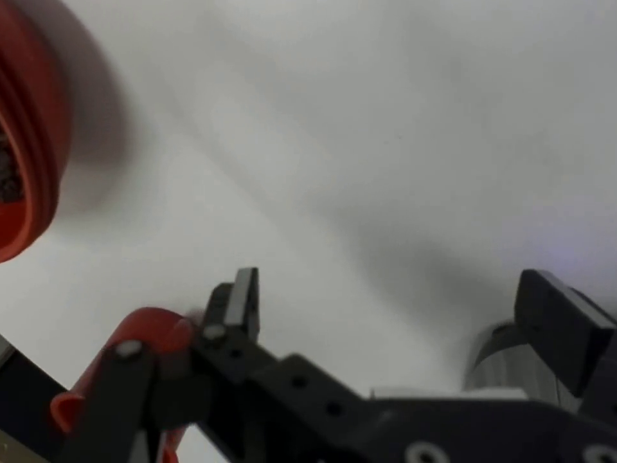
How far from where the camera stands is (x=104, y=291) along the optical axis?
0.352 metres

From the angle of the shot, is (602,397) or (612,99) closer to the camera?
(602,397)

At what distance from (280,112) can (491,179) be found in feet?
0.326

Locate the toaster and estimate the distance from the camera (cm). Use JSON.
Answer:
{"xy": [518, 368], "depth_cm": 23.9}

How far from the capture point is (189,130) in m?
0.240

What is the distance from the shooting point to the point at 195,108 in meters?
0.231

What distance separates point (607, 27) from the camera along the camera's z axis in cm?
16.4

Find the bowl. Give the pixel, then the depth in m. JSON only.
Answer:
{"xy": [49, 116], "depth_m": 0.211}

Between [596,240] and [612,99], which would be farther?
[596,240]

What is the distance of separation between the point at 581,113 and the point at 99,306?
1.125 feet

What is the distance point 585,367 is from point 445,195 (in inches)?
4.25

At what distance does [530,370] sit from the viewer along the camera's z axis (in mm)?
235

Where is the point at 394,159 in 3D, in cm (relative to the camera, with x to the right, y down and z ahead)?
(3.9, -3.3, 21.7)

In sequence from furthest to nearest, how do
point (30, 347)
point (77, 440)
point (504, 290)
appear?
point (30, 347) → point (504, 290) → point (77, 440)

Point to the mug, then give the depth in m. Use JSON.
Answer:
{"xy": [149, 328], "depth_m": 0.326}

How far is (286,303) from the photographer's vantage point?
0.300m

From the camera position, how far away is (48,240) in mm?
333

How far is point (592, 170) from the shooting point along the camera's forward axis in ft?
0.639

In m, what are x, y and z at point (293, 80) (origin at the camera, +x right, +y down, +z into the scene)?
(-0.007, -0.066, 0.208)

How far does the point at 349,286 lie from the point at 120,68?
16.7 centimetres
